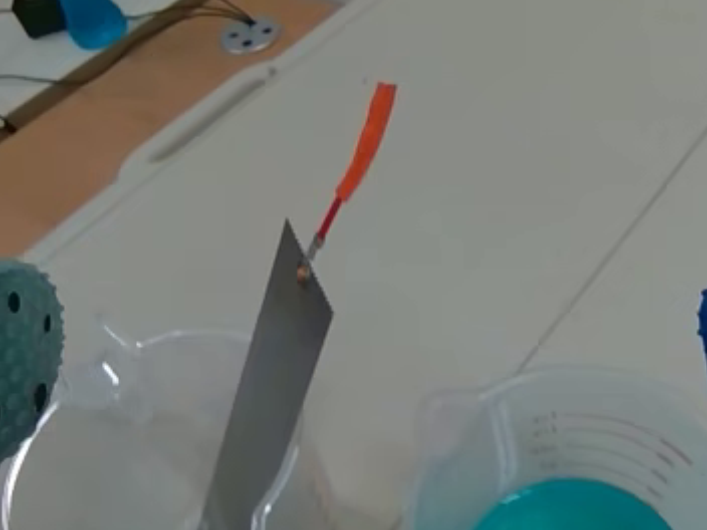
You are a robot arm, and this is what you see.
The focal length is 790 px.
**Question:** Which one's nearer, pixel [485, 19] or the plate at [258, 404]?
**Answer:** The nearer one is the plate at [258, 404].

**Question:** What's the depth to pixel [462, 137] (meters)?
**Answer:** 0.446 meters from the camera.

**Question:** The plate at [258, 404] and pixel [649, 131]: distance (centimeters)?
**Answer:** That's roughly 28.1 centimeters.

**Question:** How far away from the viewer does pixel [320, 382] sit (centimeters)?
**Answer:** Approximately 35.8 centimeters.

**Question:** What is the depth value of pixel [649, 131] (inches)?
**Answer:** 16.5 inches.

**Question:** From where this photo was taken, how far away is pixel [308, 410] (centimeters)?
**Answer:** Around 35.0 centimeters.

